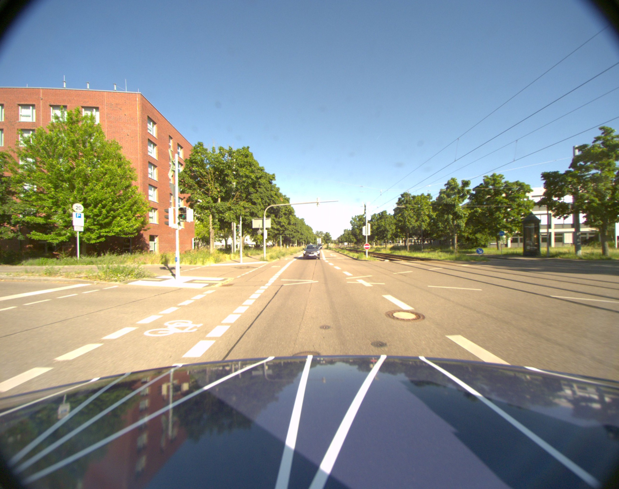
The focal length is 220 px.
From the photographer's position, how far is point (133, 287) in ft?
28.0

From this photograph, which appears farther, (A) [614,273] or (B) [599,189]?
(B) [599,189]

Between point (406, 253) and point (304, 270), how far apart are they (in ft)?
75.9

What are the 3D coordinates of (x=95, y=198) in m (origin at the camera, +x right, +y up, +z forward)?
(-17.28, 3.89, 17.45)

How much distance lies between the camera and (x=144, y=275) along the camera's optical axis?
9.74 meters

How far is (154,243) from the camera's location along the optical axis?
2993 centimetres

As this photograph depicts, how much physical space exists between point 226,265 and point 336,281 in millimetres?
9985

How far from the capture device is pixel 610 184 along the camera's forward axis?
70.2 feet

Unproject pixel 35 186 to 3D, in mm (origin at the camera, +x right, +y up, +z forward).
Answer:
(-20255, 4469, 15990)

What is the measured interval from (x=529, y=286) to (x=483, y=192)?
3282cm

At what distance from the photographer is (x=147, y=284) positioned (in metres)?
9.13

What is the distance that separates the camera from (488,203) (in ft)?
108

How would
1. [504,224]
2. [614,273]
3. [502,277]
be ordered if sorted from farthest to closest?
[504,224] → [614,273] → [502,277]

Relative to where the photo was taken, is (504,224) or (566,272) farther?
(504,224)

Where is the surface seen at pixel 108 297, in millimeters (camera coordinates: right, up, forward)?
(-6546, -1629, 7027)

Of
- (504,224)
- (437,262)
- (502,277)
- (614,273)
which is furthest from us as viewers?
(504,224)

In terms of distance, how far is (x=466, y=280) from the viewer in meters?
9.63

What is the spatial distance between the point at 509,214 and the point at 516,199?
89.1 inches

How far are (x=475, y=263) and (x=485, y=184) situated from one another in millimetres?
22277

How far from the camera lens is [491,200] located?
3254 cm

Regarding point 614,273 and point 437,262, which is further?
point 437,262

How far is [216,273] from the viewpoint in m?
12.9

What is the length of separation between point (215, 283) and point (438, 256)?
77.0 ft
